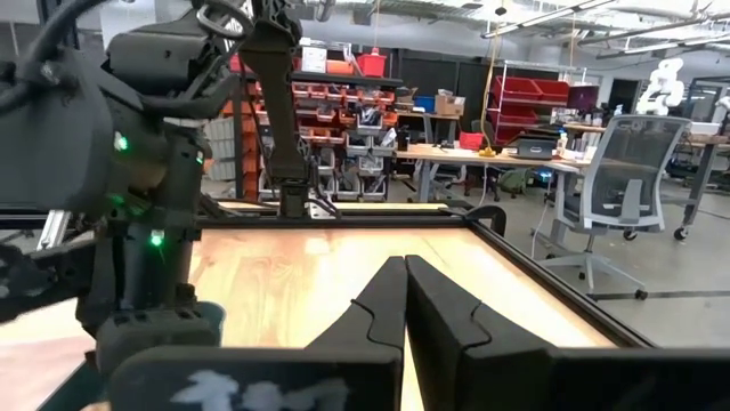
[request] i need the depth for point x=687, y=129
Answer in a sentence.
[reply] It's 2.00 m away.
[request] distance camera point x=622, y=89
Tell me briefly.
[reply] 4.68 m or so.
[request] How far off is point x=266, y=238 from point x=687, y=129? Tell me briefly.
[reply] 2.41 m or so.
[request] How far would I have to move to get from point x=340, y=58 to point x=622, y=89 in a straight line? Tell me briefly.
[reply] Somewhere around 4.33 m.
